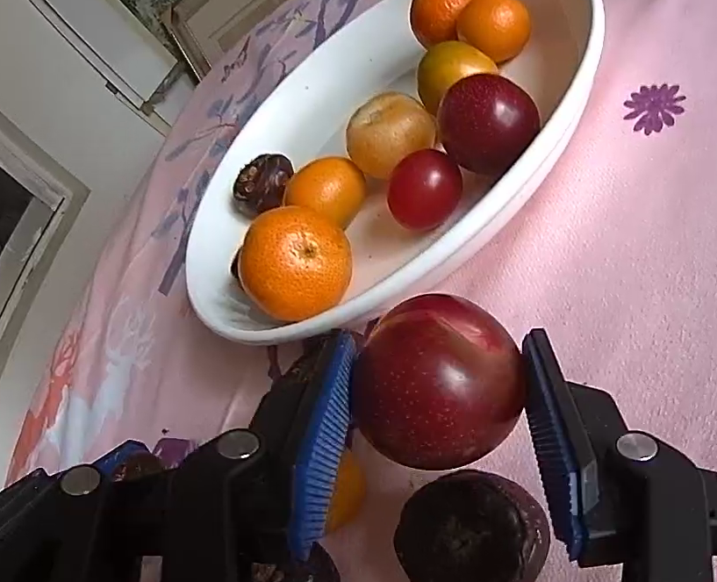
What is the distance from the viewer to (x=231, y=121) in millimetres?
512

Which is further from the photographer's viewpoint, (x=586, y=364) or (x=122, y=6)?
(x=122, y=6)

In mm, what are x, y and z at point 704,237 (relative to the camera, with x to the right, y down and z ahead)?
(104, -13, 140)

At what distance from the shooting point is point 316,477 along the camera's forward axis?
0.277 ft

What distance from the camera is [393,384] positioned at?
115mm

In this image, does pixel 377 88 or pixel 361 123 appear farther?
pixel 377 88

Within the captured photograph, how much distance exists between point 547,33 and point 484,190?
0.095 meters

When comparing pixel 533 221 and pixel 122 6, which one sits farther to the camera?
pixel 122 6

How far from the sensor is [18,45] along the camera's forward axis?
1.145 metres

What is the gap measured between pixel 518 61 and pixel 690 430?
19.3 cm

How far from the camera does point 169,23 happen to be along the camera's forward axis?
1392 millimetres

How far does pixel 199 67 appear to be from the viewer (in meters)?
1.452

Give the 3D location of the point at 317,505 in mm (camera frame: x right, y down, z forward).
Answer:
(-7, 34, 82)

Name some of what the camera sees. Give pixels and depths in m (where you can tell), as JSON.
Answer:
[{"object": "dark chestnut", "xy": [469, 541]}, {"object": "red plum", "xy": [437, 383], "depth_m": 0.112}, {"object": "dish", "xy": [577, 67]}]

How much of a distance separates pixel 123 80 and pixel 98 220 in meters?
0.413

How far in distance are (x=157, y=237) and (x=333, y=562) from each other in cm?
37.1

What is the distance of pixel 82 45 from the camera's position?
127.5 centimetres

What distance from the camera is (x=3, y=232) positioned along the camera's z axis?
1.282 meters
